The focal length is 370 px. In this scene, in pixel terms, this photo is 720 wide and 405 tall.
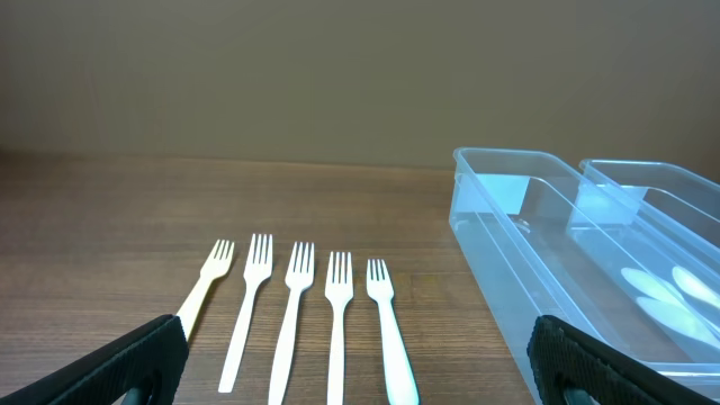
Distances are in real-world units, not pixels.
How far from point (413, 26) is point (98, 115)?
1.682ft

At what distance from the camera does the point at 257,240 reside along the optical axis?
421mm

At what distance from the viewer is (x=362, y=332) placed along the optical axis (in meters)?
0.318

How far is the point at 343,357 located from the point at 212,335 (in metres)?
0.111

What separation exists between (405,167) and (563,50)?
0.299m

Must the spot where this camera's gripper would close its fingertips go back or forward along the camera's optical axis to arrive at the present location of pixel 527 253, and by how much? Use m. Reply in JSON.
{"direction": "forward", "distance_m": 0.173}

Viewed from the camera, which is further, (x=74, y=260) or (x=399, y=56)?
(x=399, y=56)

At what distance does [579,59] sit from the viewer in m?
0.558

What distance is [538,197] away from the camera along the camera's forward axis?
0.477 metres

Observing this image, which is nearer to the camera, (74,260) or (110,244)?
(74,260)

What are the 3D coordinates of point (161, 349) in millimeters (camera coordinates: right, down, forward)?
(-46, 34, 84)

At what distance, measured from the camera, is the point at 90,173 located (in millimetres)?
542

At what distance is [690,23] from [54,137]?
3.300 ft

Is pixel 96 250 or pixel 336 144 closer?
pixel 96 250

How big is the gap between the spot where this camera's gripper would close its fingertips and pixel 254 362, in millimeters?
224

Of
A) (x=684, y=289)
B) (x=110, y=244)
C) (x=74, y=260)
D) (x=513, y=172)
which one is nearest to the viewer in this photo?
(x=684, y=289)

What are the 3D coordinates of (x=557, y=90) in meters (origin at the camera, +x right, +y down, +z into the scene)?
(0.317, -0.182, 0.583)

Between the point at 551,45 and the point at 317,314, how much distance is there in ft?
1.703

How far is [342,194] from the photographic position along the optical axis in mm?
539

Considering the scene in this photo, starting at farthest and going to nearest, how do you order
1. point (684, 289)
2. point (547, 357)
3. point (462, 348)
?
1. point (684, 289)
2. point (462, 348)
3. point (547, 357)

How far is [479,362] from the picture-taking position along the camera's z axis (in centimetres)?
29.8

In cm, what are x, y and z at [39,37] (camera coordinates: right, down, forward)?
(-46.2, -23.9, 52.1)

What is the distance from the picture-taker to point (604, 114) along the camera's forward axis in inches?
23.83

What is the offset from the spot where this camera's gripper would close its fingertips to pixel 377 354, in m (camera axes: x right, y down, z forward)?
(0.015, 0.090, 0.203)

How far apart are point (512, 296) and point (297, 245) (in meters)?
0.231

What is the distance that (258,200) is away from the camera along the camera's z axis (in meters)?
0.505

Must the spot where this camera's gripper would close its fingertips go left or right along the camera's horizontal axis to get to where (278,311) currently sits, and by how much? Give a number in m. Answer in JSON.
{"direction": "left", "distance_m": 0.074}
